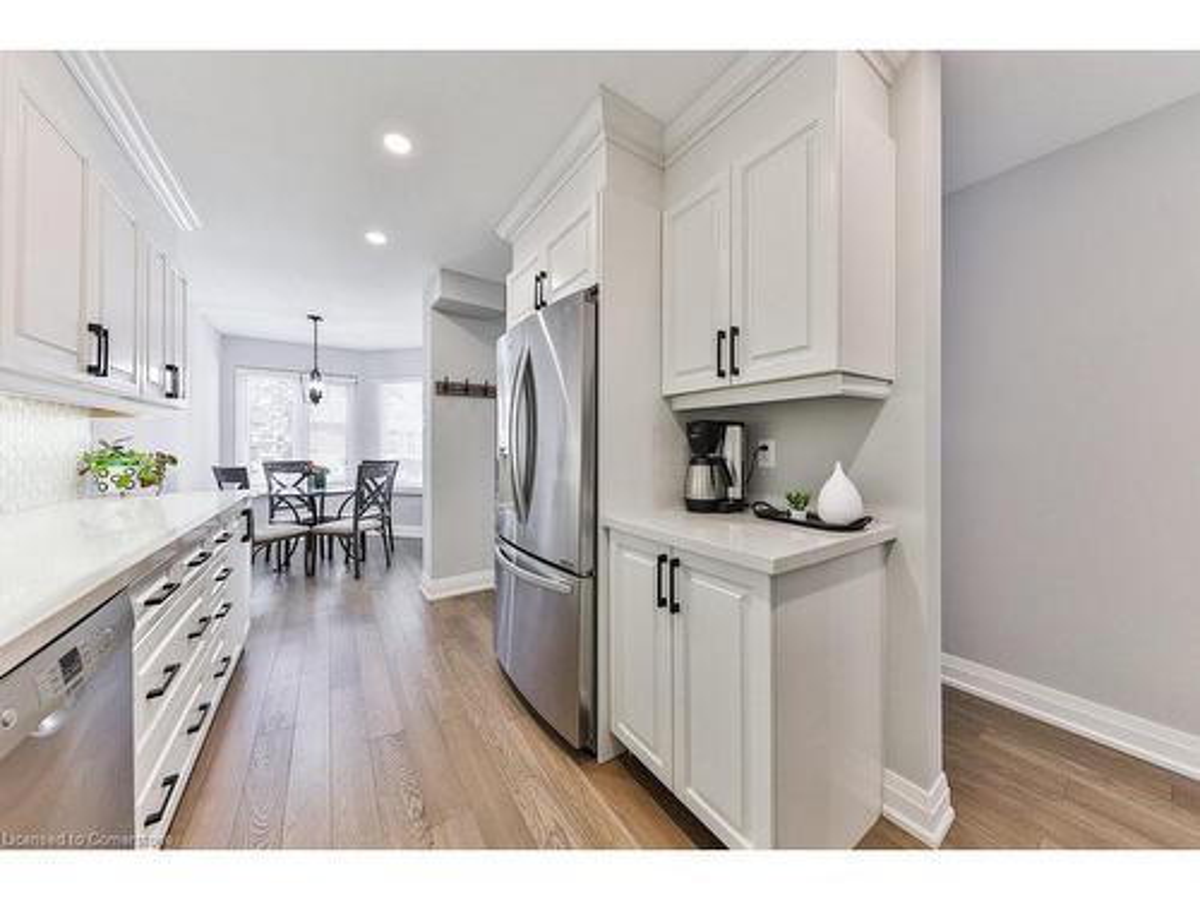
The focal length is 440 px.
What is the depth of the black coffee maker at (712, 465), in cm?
176.9
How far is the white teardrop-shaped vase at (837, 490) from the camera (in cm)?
136.8
